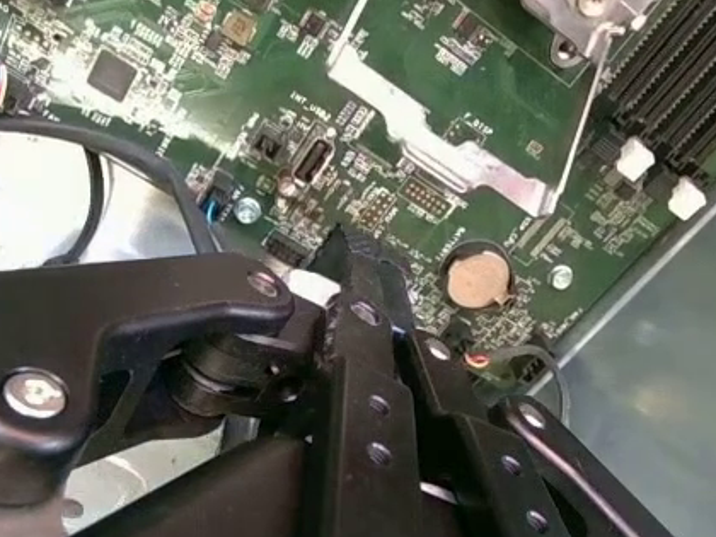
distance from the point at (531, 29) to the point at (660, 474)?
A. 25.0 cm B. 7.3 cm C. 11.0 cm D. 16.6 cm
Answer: D
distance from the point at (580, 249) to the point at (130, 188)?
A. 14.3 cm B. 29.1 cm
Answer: A
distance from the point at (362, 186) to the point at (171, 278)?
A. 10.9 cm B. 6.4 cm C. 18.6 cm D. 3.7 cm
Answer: A
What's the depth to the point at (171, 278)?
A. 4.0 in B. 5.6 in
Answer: A
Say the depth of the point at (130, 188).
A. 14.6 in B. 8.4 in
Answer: B
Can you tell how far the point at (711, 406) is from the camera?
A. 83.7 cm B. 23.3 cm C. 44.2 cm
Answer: B
